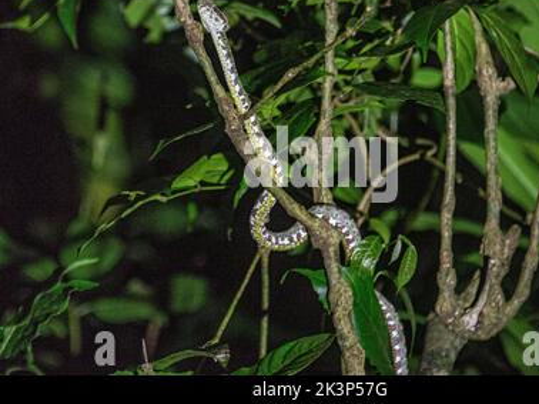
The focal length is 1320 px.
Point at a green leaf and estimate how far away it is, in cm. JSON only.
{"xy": [370, 320], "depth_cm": 107.5}
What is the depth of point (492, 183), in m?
1.237
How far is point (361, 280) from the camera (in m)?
1.077
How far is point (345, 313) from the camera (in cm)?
107.9
